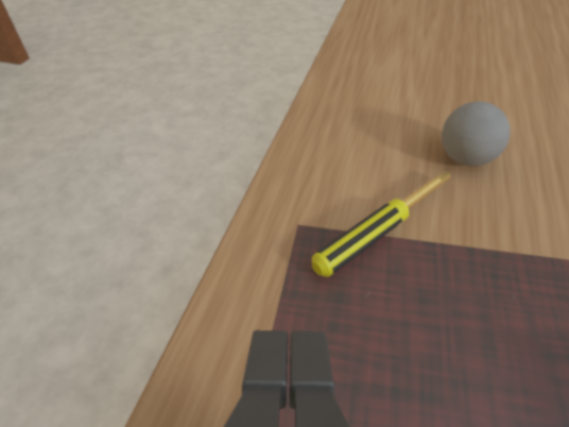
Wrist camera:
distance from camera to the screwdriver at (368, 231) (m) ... 0.240
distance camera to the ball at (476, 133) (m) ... 0.269
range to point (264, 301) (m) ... 0.228
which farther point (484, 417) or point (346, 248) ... point (346, 248)
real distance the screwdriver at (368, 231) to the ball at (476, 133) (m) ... 0.100
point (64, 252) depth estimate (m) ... 1.255
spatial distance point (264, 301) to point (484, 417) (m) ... 0.115
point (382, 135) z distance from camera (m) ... 0.326
